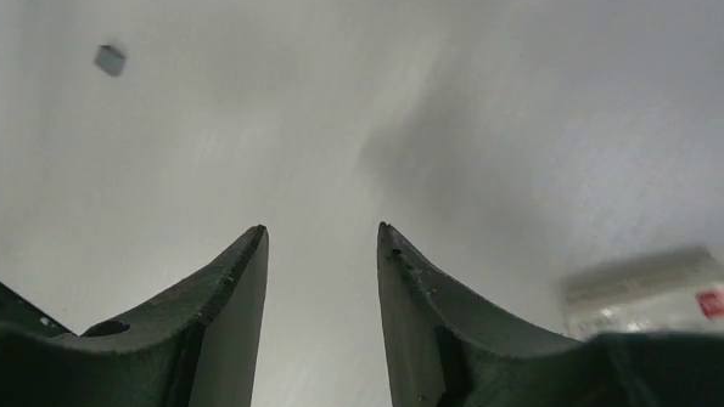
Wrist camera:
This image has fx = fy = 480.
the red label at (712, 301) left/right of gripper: right
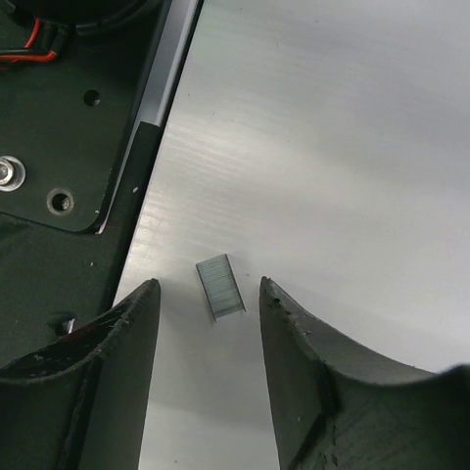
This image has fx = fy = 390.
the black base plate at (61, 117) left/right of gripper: left
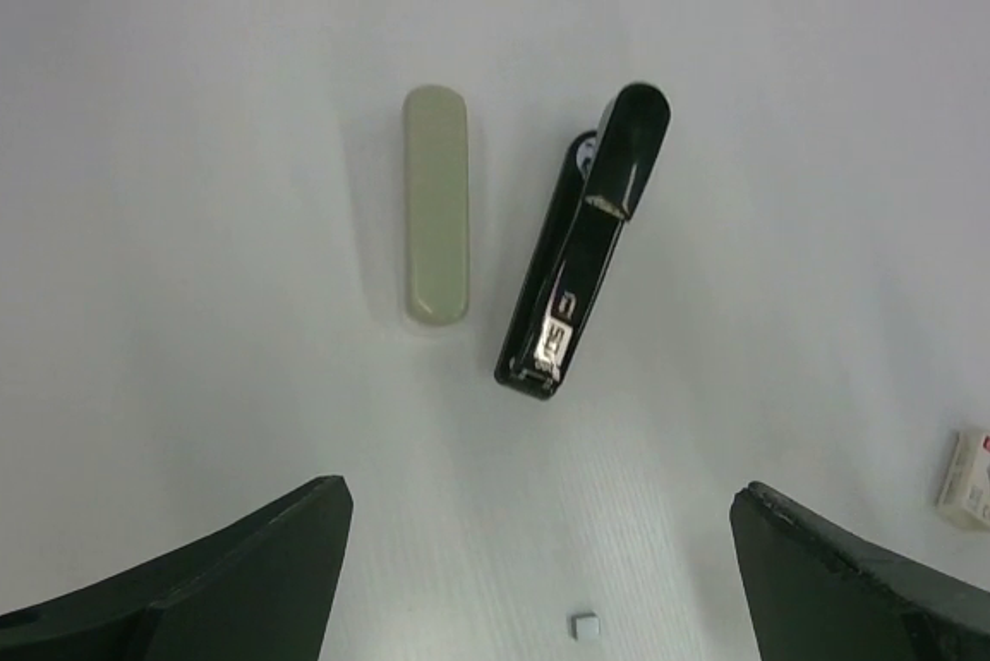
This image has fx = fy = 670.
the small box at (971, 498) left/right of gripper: right
